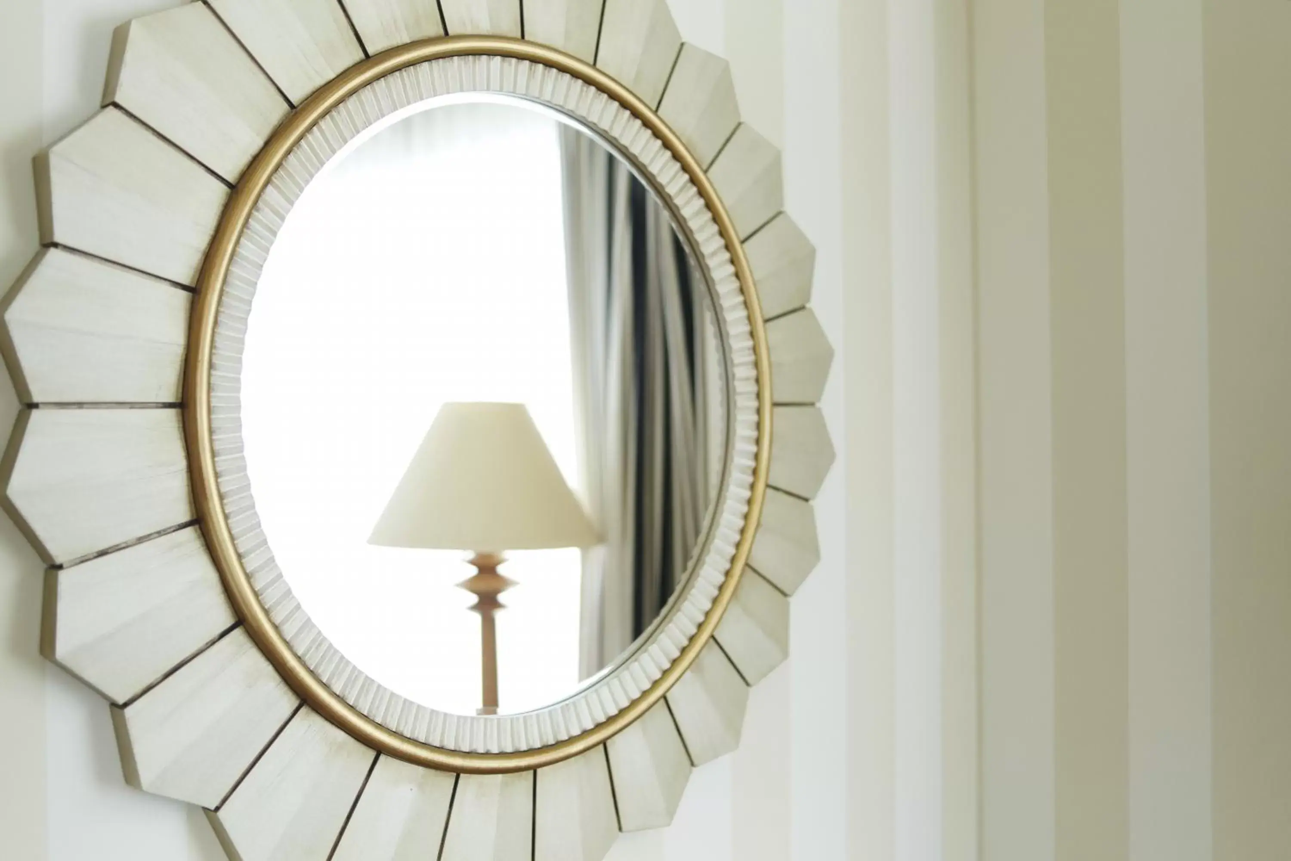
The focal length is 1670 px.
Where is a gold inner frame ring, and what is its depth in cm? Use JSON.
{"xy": [204, 413], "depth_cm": 120.0}
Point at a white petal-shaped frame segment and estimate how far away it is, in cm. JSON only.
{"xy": [128, 198], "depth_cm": 117.3}
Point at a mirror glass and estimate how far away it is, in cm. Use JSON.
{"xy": [484, 407], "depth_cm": 134.6}
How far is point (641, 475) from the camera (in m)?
1.458
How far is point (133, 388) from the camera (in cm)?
117.7
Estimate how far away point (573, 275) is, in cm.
139.9
